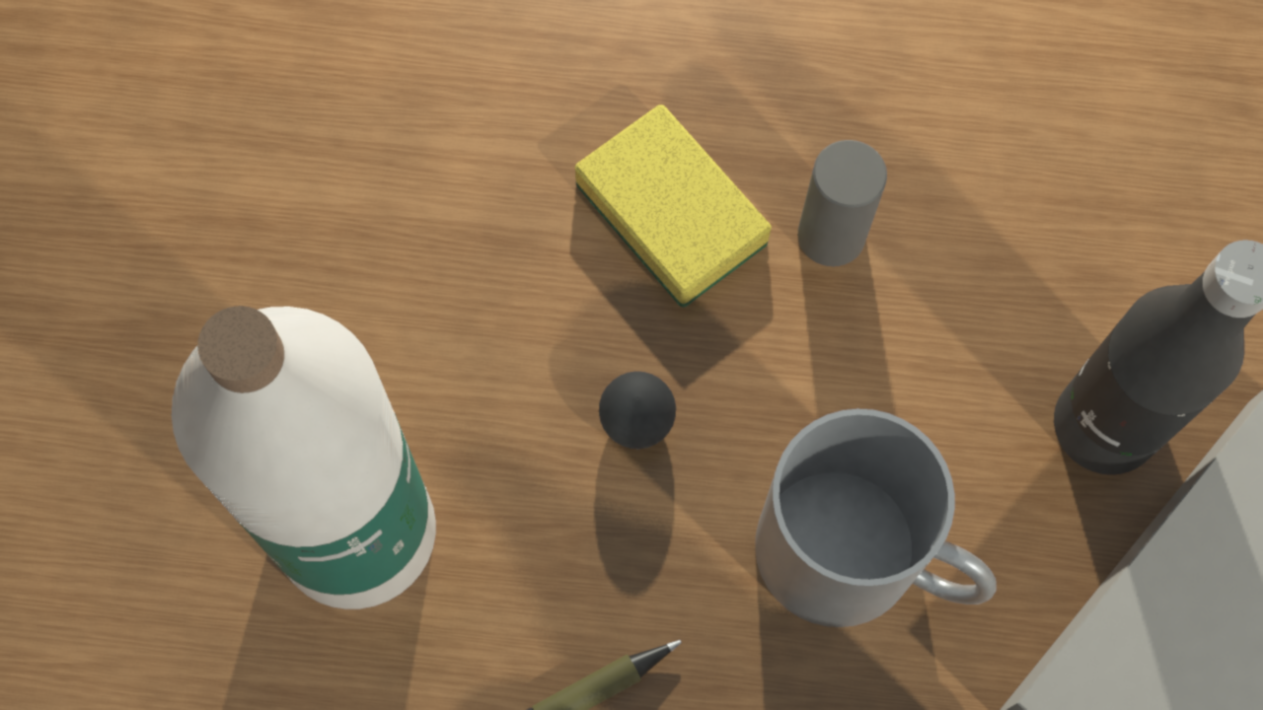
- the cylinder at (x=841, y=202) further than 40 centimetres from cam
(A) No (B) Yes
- B
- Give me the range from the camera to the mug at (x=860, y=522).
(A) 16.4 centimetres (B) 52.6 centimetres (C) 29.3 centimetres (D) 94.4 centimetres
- D
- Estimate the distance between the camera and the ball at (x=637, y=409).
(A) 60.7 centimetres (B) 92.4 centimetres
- B
